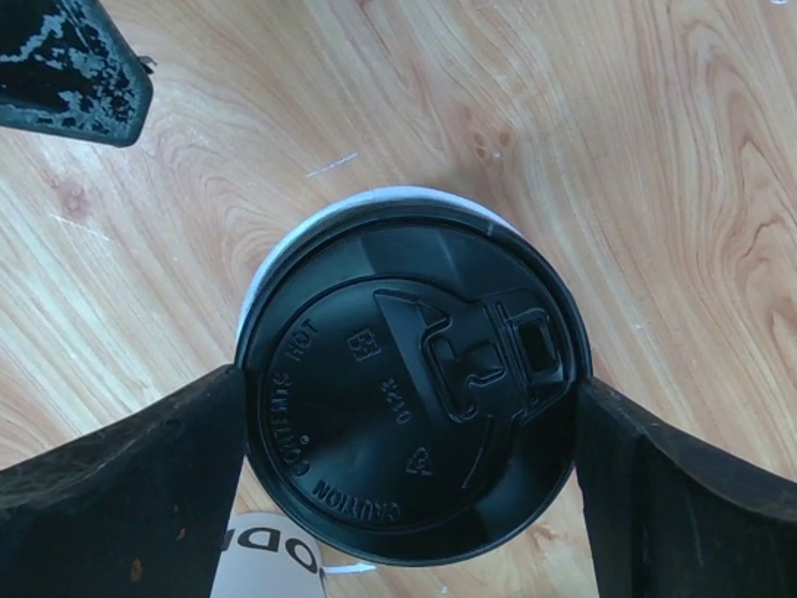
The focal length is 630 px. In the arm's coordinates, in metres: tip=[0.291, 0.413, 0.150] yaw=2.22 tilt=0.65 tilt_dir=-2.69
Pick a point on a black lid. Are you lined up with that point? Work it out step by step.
Black lid: at (415, 356)
Where the gripper would land if lowered vertically: (408, 381)
Offset right in the image ≈ 0.001 m
Offset up in the image ≈ 0.008 m
Image right, in the arm's axes = (cos(yaw), sin(yaw)) = (cos(2.22), sin(2.22)) = (-0.605, 0.797)
Image up, in the arm's axes = (-sin(yaw), cos(yaw)) = (-0.797, -0.605)
Move = offset right · image right + offset up · image up = 0.001 · (-0.605, 0.797) + 0.008 · (-0.797, -0.605) = (-0.007, -0.004) m
Goal = tip + move = (0.291, 0.413) + (-0.007, -0.004) = (0.284, 0.409) m
Distance to move = √((-0.007)² + (-0.004)²) = 0.008 m
Lined up (within 0.02 m)? 0.008 < 0.02, so yes
